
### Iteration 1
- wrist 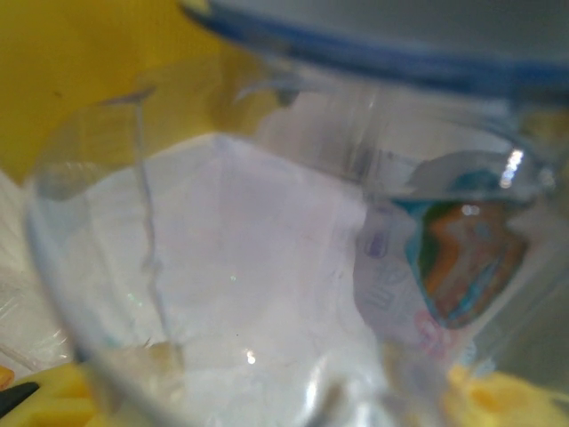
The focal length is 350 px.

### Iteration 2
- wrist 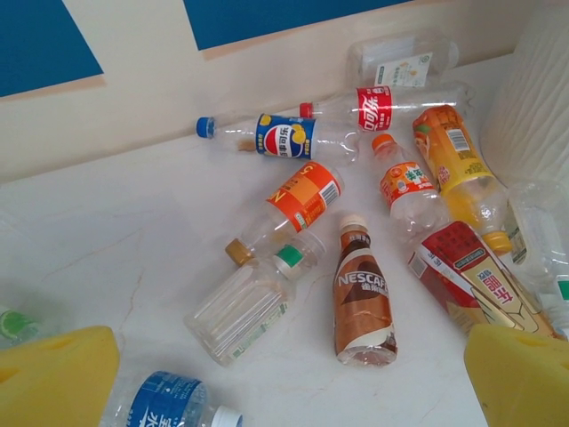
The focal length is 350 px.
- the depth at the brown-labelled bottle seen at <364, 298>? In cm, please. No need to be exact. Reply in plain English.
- About 33 cm.
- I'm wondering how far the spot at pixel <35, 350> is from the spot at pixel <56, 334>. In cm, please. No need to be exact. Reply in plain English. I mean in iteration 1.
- They're about 2 cm apart.
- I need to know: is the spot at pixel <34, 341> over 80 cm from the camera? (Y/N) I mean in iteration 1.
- N
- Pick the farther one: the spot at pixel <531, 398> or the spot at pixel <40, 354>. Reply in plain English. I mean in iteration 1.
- The more distant is the spot at pixel <40, 354>.
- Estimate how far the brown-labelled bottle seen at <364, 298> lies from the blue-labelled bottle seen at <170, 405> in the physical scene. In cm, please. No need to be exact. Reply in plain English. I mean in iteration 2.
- Just about 19 cm.
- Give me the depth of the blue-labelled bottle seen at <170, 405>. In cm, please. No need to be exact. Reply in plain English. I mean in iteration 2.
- Somewhere near 29 cm.
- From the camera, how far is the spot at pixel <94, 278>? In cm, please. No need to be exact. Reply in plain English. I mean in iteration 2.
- I'd say 43 cm.
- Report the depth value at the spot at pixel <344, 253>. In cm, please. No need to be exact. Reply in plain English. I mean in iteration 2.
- The spot at pixel <344, 253> sits about 38 cm away.
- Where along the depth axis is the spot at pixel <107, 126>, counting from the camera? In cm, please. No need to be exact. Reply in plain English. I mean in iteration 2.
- I'd say 51 cm.
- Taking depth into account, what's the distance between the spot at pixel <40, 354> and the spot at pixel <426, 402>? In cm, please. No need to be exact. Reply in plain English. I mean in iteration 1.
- I'd say 38 cm.
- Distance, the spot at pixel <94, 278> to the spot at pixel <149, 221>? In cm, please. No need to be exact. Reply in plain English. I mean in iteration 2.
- I get 10 cm.
